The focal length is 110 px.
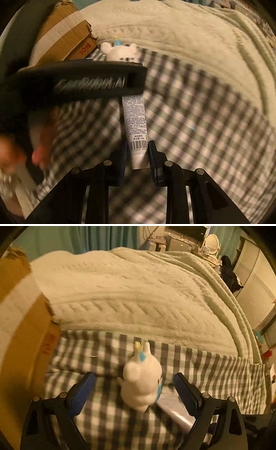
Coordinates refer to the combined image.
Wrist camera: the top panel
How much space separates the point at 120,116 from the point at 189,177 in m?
0.10

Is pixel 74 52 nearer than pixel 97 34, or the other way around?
pixel 74 52

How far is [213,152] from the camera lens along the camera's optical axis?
4.21 inches

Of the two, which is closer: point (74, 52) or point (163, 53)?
point (163, 53)

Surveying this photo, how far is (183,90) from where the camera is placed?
135 mm

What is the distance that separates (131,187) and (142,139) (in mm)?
66

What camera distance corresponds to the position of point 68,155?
0.12m

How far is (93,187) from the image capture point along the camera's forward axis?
0.05 meters

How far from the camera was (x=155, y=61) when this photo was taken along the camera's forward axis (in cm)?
14.4

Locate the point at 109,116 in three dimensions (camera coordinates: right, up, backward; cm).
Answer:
(-3.8, -0.1, -14.3)

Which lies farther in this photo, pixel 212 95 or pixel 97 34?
pixel 97 34

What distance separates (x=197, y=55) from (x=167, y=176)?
0.16 meters

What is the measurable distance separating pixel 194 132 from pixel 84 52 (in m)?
0.28

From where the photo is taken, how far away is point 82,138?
0.14 metres

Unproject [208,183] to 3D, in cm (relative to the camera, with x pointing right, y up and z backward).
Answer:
(5.2, -5.0, -5.3)

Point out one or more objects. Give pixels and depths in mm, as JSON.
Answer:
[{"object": "white toothpaste tube", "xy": [136, 127], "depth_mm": 114}, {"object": "gray-and-white checked cloth", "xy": [198, 120], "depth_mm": 129}]

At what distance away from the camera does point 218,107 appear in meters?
0.11

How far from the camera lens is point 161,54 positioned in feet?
0.46
